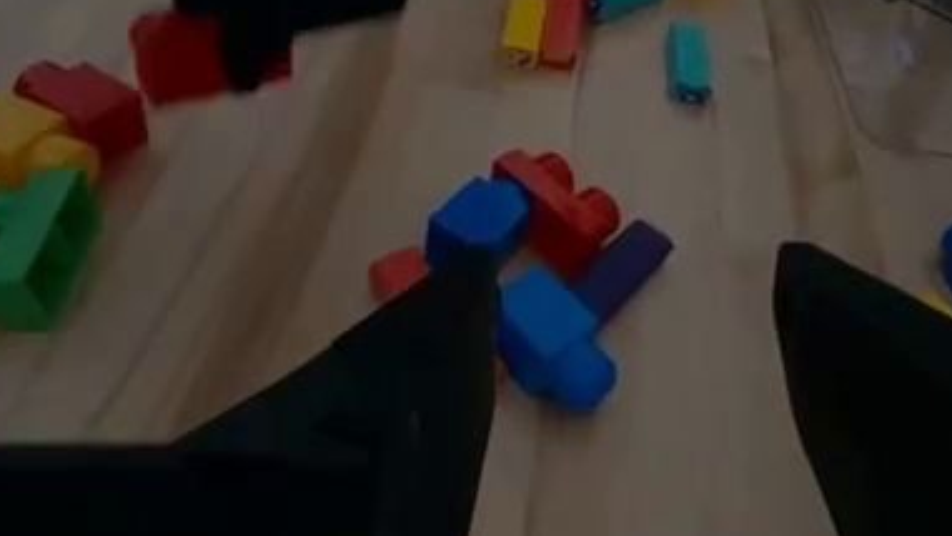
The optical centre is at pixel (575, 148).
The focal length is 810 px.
[request] Estimate the camera-relative 3D coordinates of the purple bar. Units: millimeters. Axes: x right, y up, z backward.
[reply] (28, -53, -399)
